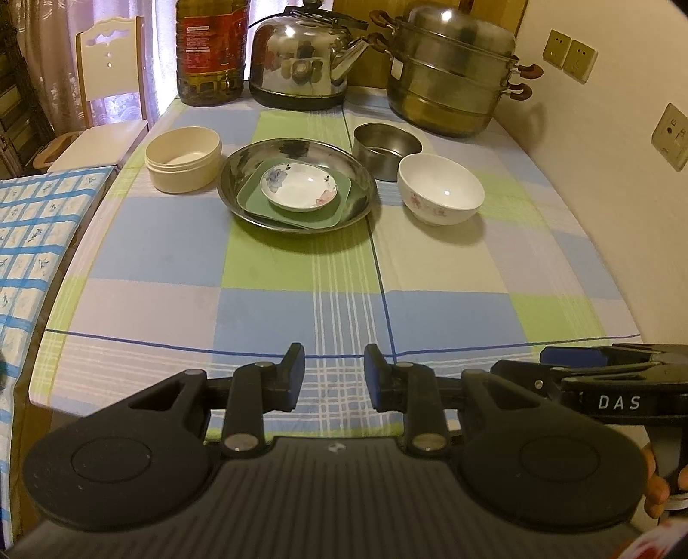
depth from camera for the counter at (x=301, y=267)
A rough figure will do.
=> 36 centimeters
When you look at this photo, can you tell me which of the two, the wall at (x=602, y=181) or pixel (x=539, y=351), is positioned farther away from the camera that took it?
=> The wall at (x=602, y=181)
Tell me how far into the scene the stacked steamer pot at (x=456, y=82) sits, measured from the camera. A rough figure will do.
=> 52 centimeters
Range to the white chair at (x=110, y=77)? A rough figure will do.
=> 99 centimeters
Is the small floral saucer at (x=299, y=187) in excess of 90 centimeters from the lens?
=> No
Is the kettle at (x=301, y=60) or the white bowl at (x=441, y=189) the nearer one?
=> The white bowl
